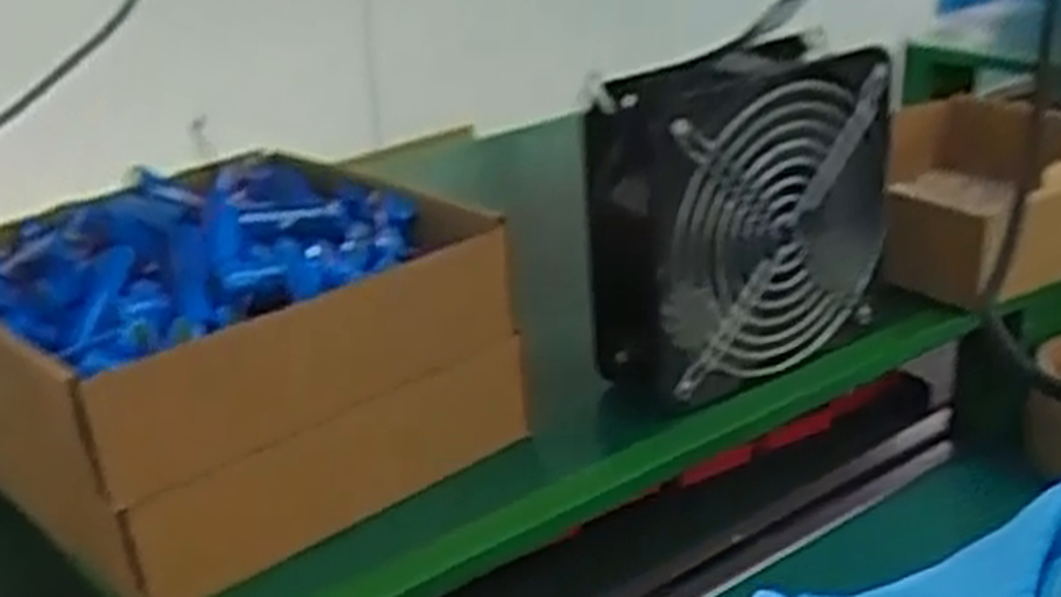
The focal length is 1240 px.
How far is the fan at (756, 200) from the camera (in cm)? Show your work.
Endpoints: (735, 51), (735, 390)
Actual size ≈ 16.5 cm
Apparent size = 390 − 51 = 339 px
Depth = focal length × actual size ÷ apparent size = 1240 × 16.5 ÷ 339 = 60.4 cm
